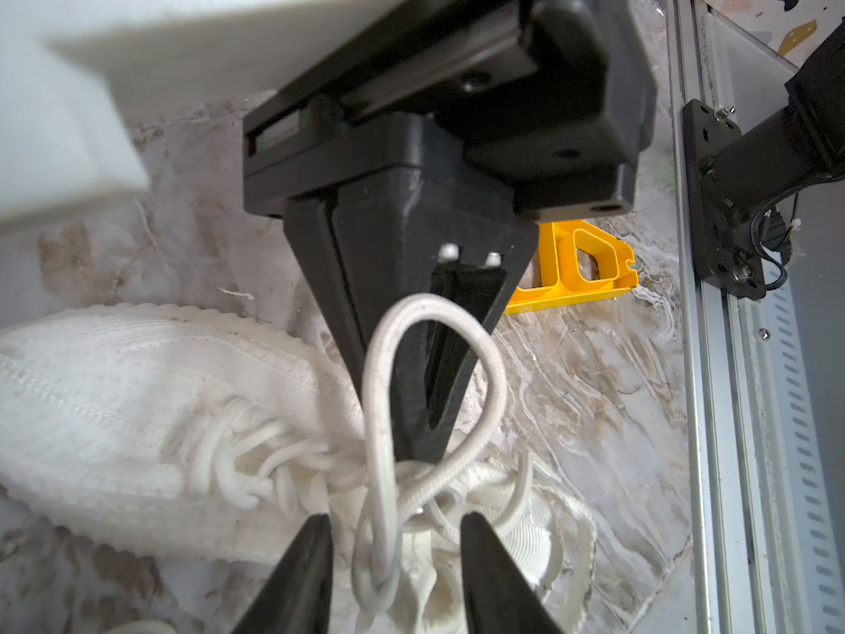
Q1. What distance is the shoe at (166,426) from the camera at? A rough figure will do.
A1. ~128 mm.

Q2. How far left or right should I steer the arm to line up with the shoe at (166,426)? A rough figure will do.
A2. Left by 83 mm.

